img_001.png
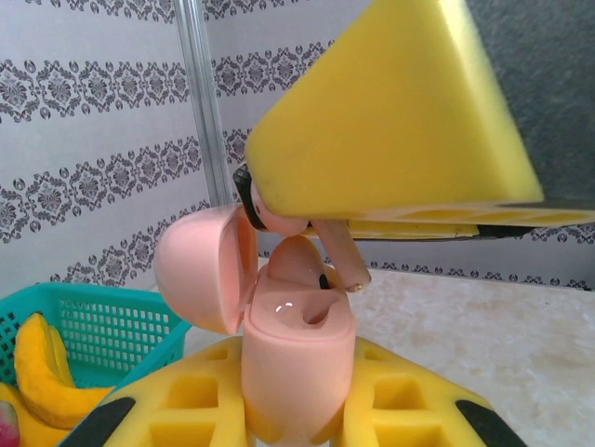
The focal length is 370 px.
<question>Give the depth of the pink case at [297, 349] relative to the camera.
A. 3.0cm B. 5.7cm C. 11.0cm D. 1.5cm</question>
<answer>B.</answer>
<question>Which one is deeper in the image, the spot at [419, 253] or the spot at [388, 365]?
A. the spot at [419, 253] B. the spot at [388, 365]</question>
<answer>A.</answer>
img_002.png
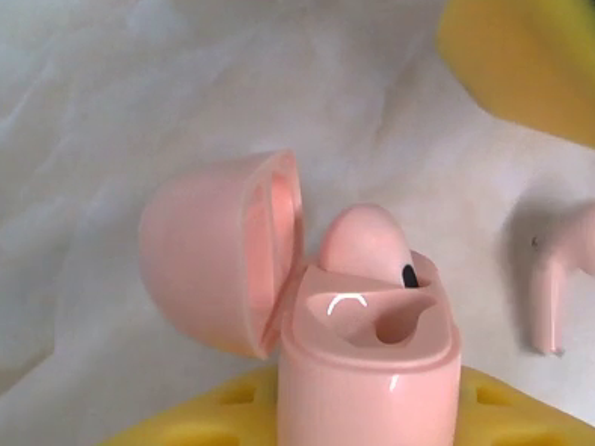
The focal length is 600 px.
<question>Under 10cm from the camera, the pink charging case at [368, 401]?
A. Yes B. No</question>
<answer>A.</answer>
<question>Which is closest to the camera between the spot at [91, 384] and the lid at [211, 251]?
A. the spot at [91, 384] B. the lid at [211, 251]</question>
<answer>B.</answer>
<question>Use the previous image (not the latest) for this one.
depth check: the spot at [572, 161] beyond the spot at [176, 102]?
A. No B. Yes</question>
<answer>A.</answer>
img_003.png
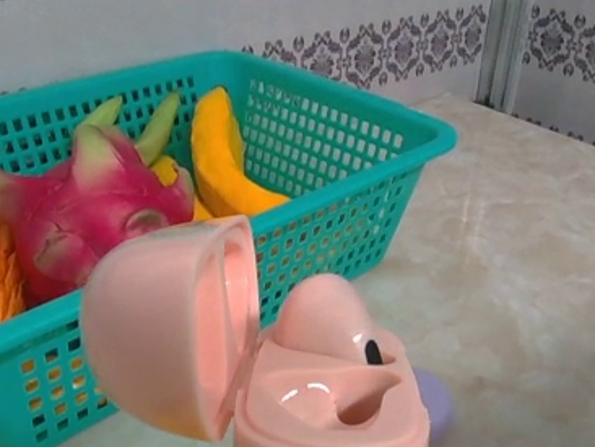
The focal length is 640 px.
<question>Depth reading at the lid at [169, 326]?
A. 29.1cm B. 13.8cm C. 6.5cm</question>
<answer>C.</answer>
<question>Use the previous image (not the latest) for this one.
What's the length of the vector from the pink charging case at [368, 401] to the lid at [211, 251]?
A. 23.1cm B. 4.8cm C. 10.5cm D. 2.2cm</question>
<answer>D.</answer>
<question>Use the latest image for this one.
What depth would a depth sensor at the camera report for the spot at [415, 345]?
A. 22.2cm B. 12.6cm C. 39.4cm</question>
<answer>C.</answer>
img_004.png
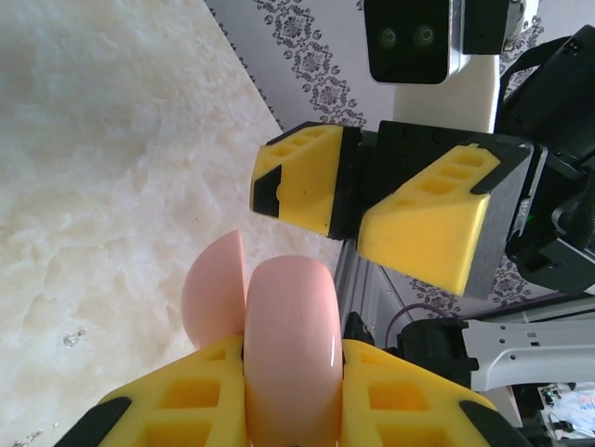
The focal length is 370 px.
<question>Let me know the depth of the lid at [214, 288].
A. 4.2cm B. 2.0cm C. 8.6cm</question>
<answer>C.</answer>
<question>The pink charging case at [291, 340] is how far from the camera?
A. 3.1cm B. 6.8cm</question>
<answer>B.</answer>
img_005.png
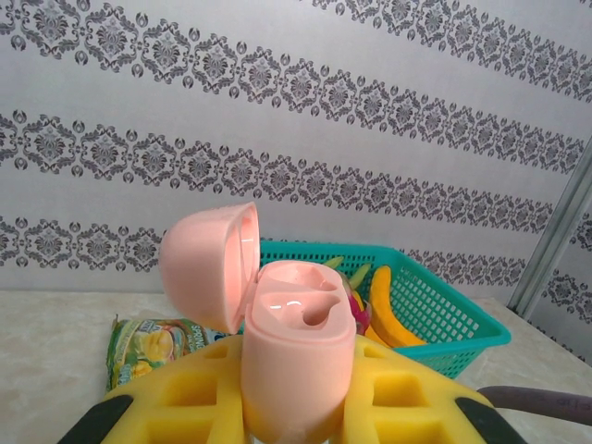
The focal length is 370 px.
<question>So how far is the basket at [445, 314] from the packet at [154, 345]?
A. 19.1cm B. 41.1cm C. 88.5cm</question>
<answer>B.</answer>
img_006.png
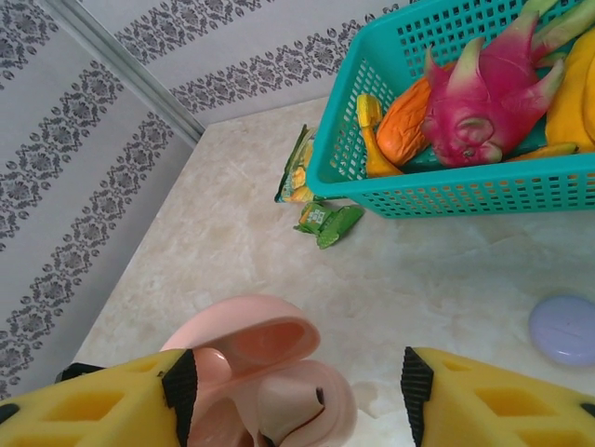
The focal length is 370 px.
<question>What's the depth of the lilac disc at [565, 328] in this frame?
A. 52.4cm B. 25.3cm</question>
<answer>B.</answer>
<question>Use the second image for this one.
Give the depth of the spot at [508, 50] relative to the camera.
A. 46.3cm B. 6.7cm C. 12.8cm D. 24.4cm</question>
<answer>B.</answer>
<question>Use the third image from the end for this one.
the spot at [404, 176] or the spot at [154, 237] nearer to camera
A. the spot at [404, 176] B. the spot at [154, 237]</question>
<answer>A.</answer>
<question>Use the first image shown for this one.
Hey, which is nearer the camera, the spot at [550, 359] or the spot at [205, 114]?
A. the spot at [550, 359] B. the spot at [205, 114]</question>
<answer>A.</answer>
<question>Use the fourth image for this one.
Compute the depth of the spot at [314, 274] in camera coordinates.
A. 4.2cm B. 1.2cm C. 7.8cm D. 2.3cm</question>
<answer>C.</answer>
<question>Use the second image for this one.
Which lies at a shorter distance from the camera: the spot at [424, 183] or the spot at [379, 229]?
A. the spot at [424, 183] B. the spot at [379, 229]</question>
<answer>B.</answer>
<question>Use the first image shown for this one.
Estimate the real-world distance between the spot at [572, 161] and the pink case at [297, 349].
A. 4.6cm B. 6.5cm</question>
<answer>A.</answer>
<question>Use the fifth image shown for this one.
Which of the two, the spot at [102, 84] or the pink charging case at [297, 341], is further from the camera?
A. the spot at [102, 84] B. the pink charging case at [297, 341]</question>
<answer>A.</answer>
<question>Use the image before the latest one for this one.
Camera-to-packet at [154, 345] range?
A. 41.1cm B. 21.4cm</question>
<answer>A.</answer>
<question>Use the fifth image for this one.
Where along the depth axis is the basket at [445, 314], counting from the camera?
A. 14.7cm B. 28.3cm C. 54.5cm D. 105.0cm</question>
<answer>C.</answer>
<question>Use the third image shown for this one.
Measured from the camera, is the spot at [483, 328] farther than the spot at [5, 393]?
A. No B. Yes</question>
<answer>B.</answer>
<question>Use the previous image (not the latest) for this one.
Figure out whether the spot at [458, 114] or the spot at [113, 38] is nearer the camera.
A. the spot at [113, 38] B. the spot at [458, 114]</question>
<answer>A.</answer>
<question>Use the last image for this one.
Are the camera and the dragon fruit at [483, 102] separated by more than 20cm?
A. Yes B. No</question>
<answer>A.</answer>
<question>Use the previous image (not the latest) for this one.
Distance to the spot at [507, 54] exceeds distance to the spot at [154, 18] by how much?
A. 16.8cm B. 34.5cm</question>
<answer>A.</answer>
